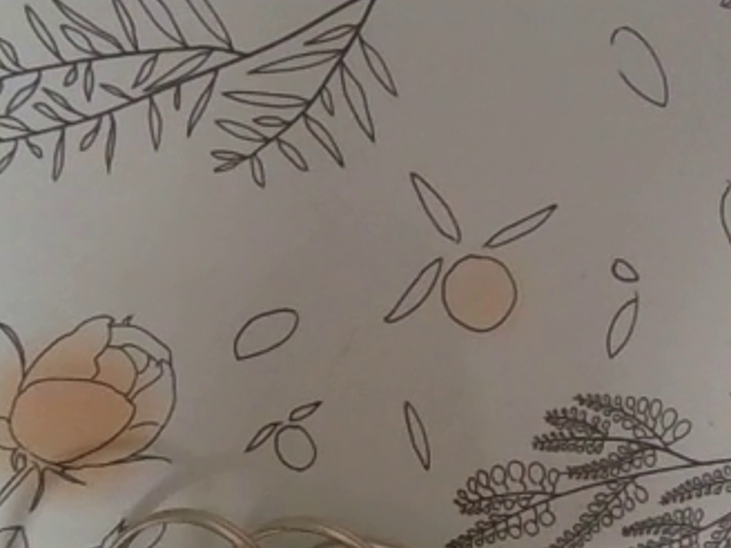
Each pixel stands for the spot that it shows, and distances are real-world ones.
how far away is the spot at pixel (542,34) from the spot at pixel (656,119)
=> 18 mm
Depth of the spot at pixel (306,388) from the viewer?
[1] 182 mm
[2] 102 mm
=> [2] 102 mm
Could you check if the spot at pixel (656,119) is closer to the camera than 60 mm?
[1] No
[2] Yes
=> [1] No
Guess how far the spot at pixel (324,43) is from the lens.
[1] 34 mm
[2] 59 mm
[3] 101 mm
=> [3] 101 mm
